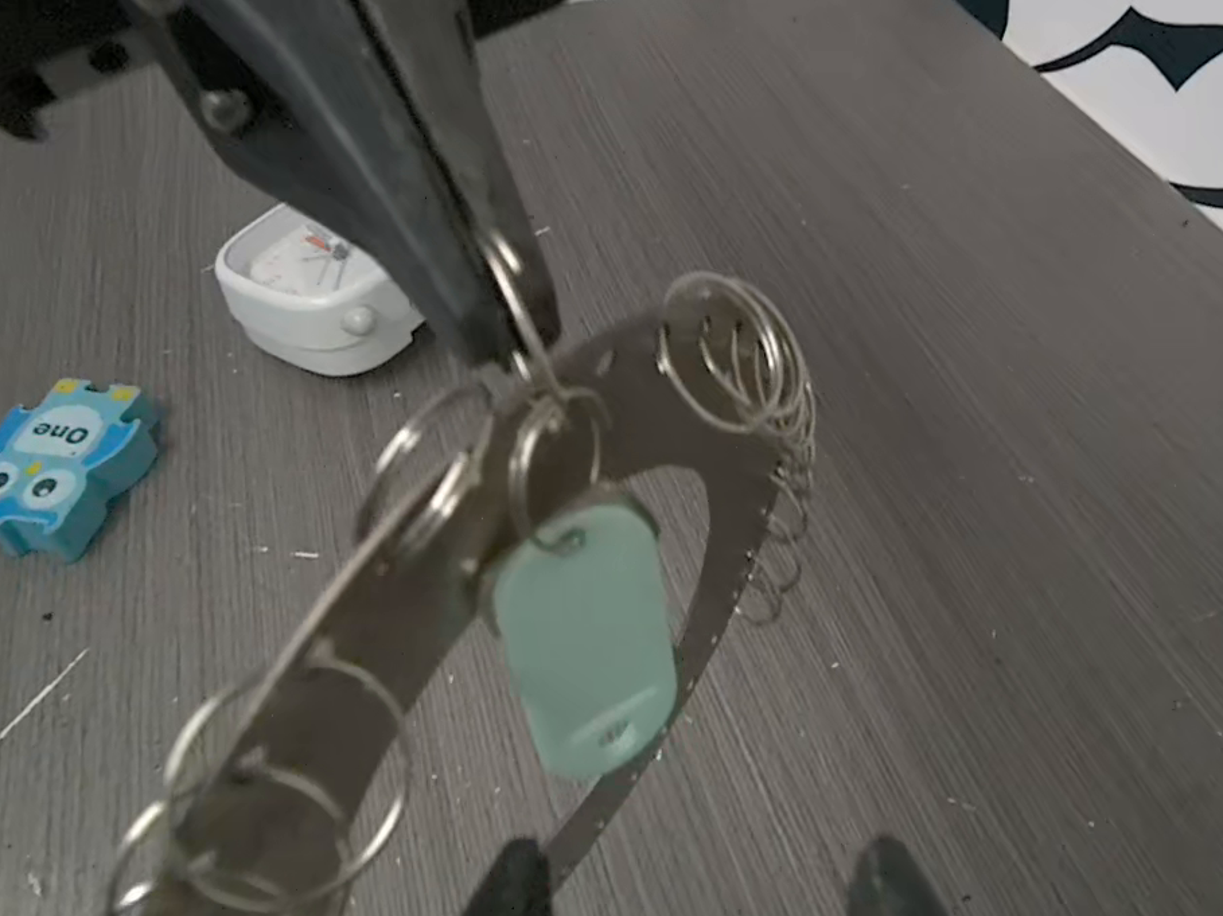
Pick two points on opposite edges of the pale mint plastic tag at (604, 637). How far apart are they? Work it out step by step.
Actual span ≈ 2.2 cm
Edge pixels: (503, 654), (670, 627)
Span in the image = √((670 − 503)² + (654 − 627)²) = 169 px
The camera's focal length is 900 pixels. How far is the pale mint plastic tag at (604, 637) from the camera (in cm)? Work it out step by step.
Distance = focal length × actual span / span in the image = 900 × 2.2 / 169 = 11.7 cm
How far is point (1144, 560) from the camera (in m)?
0.366
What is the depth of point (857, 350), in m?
0.439
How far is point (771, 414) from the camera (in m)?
0.129
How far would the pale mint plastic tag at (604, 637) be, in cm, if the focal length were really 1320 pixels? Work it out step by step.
Distance = focal length × actual span / span in the image = 1320 × 2.2 / 169 = 17.2 cm
